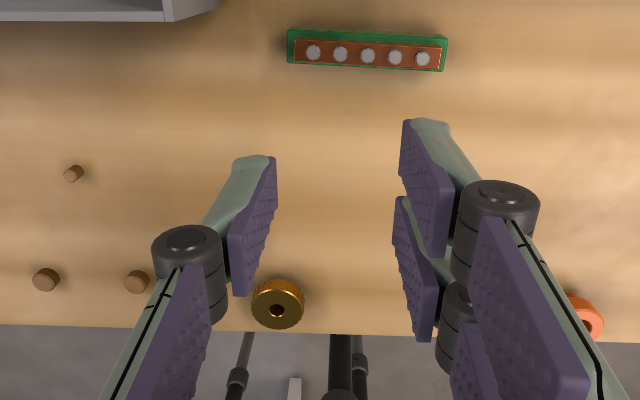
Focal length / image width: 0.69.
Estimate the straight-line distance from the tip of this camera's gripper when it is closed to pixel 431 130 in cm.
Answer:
3.5

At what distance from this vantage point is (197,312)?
87mm

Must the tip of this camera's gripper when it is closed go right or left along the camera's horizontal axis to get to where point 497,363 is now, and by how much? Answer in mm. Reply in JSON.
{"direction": "right", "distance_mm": 23}

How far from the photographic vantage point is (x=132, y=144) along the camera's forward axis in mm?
229

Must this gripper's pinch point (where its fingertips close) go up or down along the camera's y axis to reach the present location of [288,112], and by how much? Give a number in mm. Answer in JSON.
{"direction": "up", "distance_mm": 45}

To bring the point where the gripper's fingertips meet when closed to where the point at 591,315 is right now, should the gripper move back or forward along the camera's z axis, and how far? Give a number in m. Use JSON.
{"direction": "forward", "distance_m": 0.111}

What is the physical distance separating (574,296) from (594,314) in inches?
0.65

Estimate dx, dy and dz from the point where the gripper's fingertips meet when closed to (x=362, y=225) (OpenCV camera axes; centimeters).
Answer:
(1.9, 1.1, 11.5)

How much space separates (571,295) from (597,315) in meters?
0.018

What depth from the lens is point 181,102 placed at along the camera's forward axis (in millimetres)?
218

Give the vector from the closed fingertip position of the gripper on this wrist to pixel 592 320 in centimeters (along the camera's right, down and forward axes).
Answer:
(14.3, 6.3, 11.3)

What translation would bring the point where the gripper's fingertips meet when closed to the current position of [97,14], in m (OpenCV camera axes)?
(-0.075, -0.061, 0.011)

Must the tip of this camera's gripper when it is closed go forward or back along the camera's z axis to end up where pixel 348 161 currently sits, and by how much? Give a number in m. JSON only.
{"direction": "forward", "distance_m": 0.098}

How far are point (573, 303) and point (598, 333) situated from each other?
0.023 meters

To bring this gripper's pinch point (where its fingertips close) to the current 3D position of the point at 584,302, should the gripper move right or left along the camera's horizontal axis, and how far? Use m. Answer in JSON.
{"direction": "right", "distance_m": 0.141}

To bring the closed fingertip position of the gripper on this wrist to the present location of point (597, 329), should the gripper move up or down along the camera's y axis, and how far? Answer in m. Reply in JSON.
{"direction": "down", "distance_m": 0.068}

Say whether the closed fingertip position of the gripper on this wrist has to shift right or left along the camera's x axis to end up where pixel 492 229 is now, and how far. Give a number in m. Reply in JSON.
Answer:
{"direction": "right", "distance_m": 0.026}

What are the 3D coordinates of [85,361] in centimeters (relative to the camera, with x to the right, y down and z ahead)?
(-80.8, 55.7, 154.5)

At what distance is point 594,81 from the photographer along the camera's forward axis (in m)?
0.205

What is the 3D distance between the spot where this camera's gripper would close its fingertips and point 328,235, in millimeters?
120
